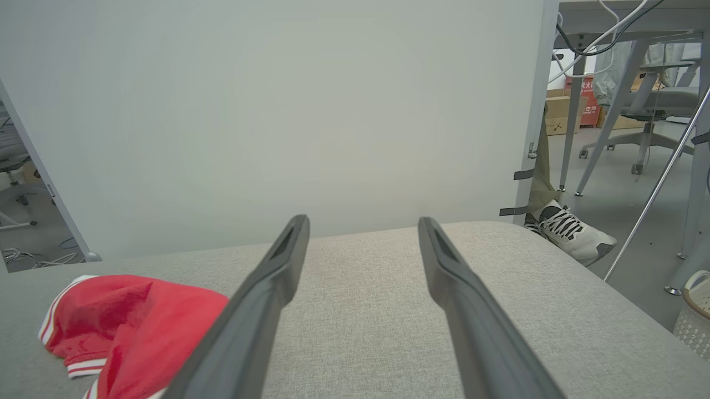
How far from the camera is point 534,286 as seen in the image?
325 millimetres

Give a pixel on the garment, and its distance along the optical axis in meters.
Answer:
(127,315), 0.272 meters

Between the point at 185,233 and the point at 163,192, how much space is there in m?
0.12

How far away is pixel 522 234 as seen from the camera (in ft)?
1.49

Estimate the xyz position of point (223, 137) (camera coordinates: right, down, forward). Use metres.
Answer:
(-0.298, -0.139, 0.611)

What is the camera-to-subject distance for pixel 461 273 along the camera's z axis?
3.04 inches

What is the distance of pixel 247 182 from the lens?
0.65 meters

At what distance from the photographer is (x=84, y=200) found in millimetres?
691

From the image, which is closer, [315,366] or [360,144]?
[315,366]

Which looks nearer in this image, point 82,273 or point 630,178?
point 82,273

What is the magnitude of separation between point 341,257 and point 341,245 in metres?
0.04

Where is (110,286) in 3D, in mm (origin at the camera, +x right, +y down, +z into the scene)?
(-271, 97, 290)

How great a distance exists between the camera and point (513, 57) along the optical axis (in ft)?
1.74

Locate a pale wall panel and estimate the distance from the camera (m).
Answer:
[277, 110], 0.584 m

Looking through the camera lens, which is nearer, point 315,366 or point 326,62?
point 315,366

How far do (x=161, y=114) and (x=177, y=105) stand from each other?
46 mm

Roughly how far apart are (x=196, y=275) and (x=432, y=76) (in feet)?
1.82

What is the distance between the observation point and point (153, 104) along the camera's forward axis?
0.59 metres

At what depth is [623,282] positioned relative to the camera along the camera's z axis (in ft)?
2.86
